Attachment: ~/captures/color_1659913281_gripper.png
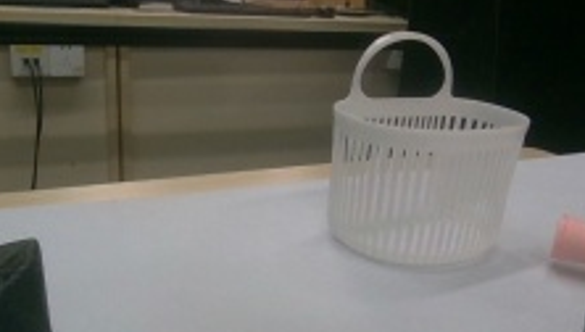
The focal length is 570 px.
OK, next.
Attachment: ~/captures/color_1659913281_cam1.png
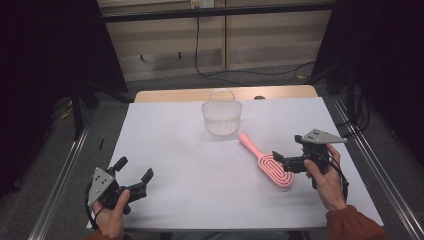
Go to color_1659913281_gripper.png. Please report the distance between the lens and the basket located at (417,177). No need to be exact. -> Around 35 centimeters
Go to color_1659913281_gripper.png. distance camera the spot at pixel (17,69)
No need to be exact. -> Around 133 centimeters
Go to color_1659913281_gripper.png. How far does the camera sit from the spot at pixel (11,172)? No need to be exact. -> Around 140 centimeters
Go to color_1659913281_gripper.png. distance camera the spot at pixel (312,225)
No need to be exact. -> Around 43 centimeters
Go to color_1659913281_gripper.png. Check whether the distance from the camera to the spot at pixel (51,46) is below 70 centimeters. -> Nope
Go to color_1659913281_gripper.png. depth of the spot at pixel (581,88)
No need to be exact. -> Around 140 centimeters
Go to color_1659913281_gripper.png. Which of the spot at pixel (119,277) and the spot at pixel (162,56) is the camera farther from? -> The spot at pixel (162,56)
